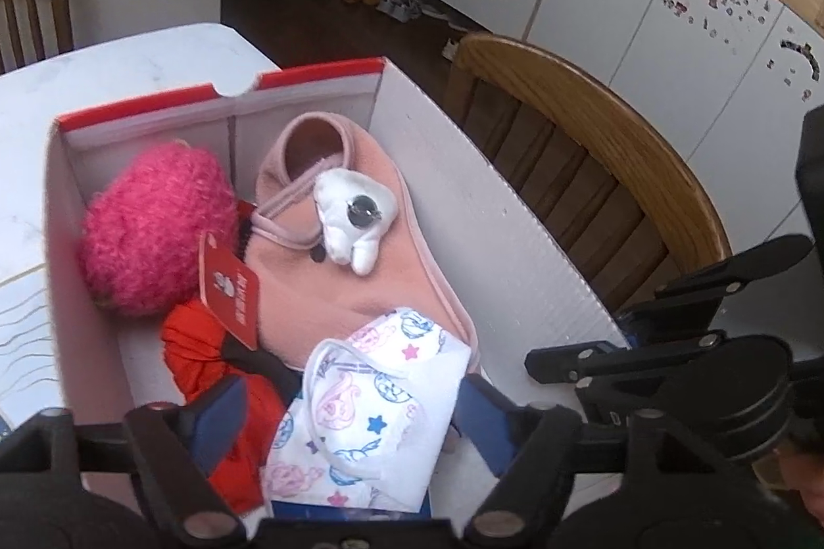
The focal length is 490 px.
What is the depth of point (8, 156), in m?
0.329
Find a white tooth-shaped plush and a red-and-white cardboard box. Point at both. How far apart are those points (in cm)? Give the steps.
White tooth-shaped plush: at (358, 208), depth ~ 26.1 cm
Red-and-white cardboard box: at (522, 294), depth ~ 24.0 cm
Gap in the image plane ~ 9.5 cm
Depth gap = 26.1 - 24.0 = 2.1 cm
Straight-line distance = sqrt(gap in the image plane**2 + depth gap**2) = sqrt(9.5**2 + 2.1**2) = 9.7 cm
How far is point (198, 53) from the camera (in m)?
0.448
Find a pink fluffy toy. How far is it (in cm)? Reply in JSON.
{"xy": [142, 229], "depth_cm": 20.8}
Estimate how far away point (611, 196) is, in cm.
54.5
